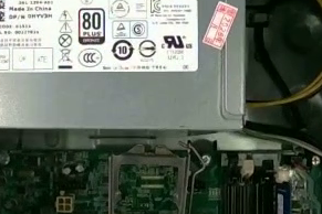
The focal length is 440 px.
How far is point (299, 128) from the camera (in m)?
0.29
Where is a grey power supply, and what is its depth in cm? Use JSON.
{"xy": [69, 10], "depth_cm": 14.6}
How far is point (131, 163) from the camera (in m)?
0.26
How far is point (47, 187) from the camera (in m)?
0.29
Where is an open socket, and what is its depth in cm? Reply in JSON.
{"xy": [148, 191], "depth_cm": 28.8}
